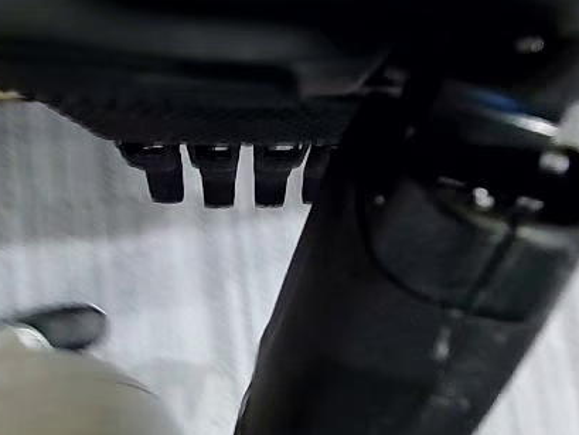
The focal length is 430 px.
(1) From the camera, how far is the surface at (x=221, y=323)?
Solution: About 61.3 centimetres.
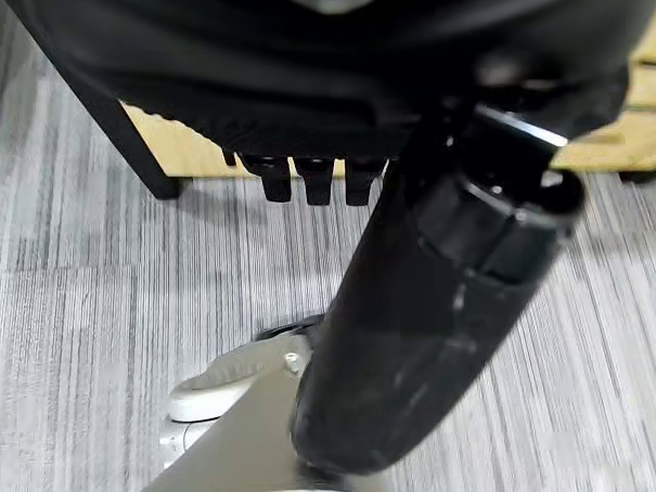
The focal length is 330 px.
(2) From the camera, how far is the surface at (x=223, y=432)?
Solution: About 12.8 centimetres.
